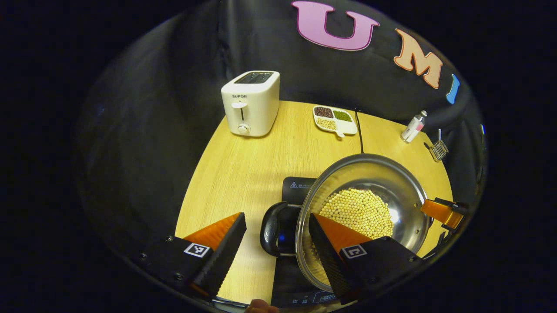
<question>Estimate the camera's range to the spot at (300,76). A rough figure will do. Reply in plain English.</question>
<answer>The z-distance from the camera to the spot at (300,76) is 16 in.</answer>
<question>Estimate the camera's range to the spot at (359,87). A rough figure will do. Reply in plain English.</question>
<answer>The z-distance from the camera to the spot at (359,87) is 14 in.</answer>
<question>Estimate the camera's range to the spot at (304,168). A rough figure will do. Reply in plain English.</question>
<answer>The z-distance from the camera to the spot at (304,168) is 11 in.</answer>
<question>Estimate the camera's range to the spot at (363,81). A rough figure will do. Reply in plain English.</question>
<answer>The z-distance from the camera to the spot at (363,81) is 14 in.</answer>
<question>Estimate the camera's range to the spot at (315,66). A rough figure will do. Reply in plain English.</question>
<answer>The z-distance from the camera to the spot at (315,66) is 15 in.</answer>
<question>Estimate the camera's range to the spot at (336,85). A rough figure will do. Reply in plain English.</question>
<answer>The z-distance from the camera to the spot at (336,85) is 16 in.</answer>
